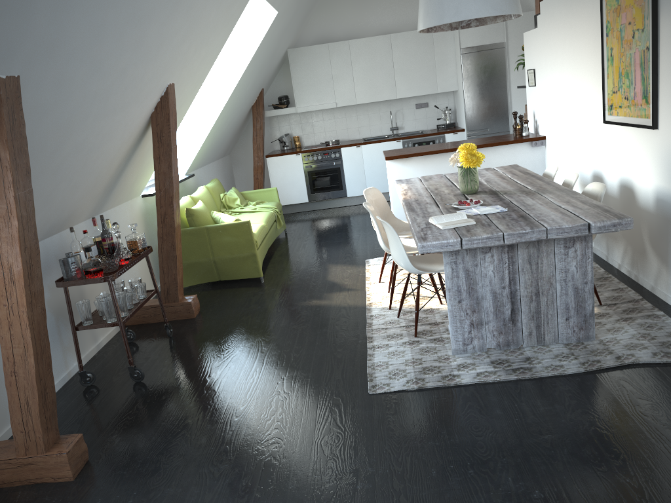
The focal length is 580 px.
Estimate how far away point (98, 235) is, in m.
4.096
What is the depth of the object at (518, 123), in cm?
639.3
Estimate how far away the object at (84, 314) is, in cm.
375.7
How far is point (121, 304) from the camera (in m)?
3.782
